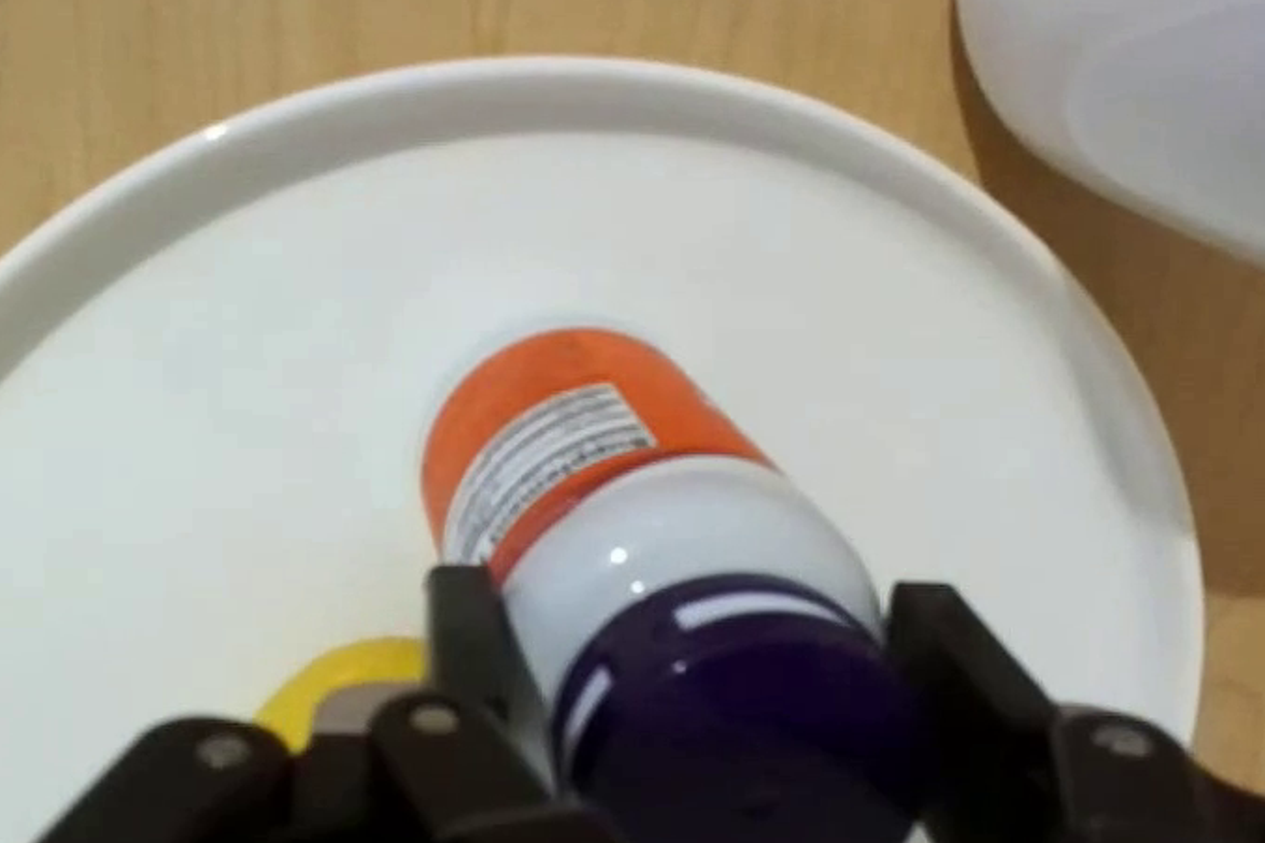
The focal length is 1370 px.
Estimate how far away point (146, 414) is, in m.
0.229
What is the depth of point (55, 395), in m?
0.225
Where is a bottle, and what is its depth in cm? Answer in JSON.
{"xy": [731, 733], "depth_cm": 14.0}
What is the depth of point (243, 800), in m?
0.110
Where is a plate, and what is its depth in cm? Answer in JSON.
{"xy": [116, 524], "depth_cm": 23.6}
